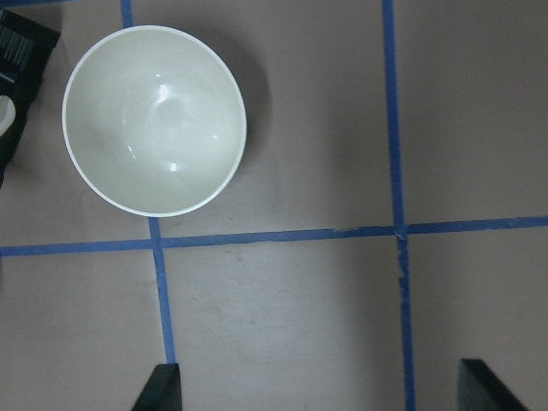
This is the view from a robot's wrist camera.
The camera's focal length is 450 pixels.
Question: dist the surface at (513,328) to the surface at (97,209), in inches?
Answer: 16.7 inches

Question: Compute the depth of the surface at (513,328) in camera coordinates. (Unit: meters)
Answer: 0.435 meters

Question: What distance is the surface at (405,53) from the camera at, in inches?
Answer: 16.0 inches

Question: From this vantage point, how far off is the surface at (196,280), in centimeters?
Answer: 45.2 centimeters

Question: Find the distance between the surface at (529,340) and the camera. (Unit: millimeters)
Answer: 436 millimeters

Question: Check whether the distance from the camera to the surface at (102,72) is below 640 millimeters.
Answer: Yes

